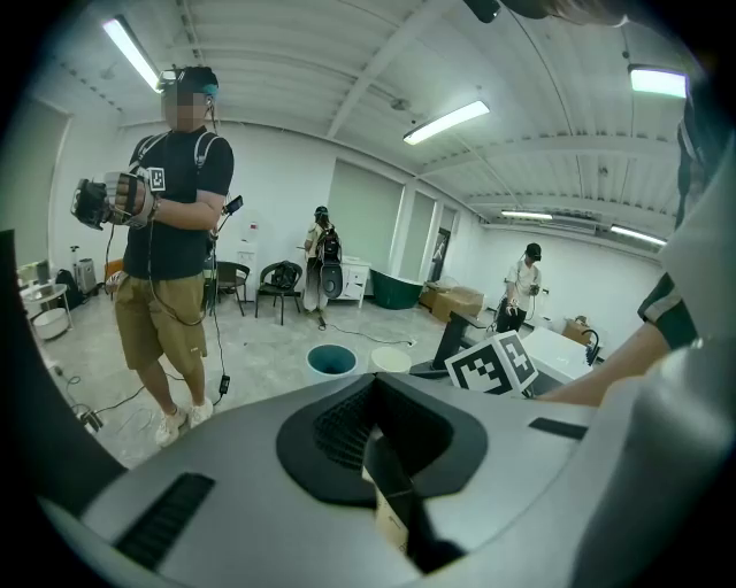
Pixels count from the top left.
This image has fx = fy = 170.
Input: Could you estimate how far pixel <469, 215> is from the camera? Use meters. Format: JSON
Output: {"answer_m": 4.4}
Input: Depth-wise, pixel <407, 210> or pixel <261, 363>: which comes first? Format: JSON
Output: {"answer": "pixel <261, 363>"}
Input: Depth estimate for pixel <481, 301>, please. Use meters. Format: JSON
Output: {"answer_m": 3.1}
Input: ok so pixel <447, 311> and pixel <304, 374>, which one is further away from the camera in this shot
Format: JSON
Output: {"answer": "pixel <447, 311>"}
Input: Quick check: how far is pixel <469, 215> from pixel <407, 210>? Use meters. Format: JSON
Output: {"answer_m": 2.3}
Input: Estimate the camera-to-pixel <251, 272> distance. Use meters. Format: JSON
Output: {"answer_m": 2.2}
